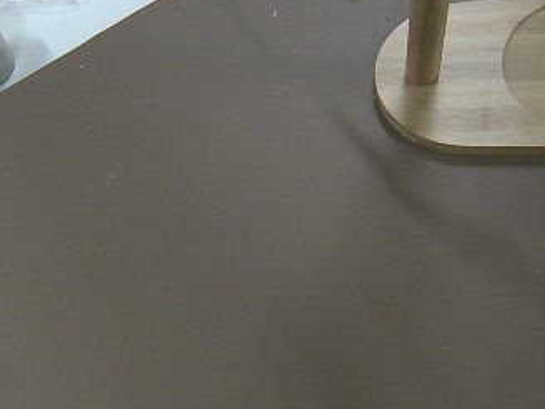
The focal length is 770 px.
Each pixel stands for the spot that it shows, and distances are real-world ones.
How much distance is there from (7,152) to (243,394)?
274mm

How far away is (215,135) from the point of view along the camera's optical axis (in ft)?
1.921

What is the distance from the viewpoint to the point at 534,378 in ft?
1.544

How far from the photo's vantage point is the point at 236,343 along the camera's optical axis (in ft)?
1.645

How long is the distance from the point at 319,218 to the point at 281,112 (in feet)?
0.314

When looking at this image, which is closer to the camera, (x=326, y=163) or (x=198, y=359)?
(x=198, y=359)

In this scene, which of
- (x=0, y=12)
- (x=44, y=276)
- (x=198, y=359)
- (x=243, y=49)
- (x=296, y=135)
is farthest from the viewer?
(x=0, y=12)

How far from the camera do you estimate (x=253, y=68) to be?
0.613 metres

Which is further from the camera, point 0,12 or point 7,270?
point 0,12

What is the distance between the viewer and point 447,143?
54.9cm

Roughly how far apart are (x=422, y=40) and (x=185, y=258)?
0.218 m

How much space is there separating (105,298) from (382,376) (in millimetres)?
196

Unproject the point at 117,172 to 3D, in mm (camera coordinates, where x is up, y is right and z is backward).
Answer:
(24, -116, -579)

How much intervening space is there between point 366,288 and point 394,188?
78 millimetres

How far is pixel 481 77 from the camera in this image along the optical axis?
573mm

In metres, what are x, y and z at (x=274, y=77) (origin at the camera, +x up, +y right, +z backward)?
(0.097, 0.002, -0.606)

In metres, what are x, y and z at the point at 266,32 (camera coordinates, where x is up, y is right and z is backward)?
(0.136, -0.005, -0.629)

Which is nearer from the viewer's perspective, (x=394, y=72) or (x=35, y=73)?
(x=394, y=72)

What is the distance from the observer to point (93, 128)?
602 millimetres

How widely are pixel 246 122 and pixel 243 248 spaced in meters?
0.106

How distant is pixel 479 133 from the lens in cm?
55.0

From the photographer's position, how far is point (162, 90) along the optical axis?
24.10 inches

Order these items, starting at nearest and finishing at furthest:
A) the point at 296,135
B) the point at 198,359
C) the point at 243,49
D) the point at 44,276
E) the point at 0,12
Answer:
the point at 198,359 < the point at 44,276 < the point at 296,135 < the point at 243,49 < the point at 0,12
